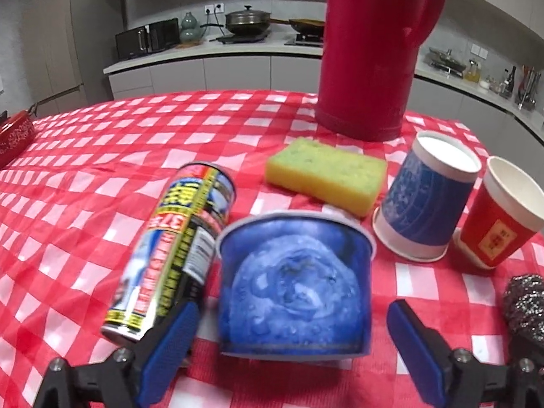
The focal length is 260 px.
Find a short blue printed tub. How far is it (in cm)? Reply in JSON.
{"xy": [293, 281], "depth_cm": 8.8}
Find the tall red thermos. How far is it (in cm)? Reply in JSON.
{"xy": [373, 42], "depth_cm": 21.9}
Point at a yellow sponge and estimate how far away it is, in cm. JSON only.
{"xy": [327, 174], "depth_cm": 21.5}
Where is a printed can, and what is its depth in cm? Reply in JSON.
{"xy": [171, 248], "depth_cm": 12.4}
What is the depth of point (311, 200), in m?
0.22
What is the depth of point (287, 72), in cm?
129.5
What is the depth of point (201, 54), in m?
1.26
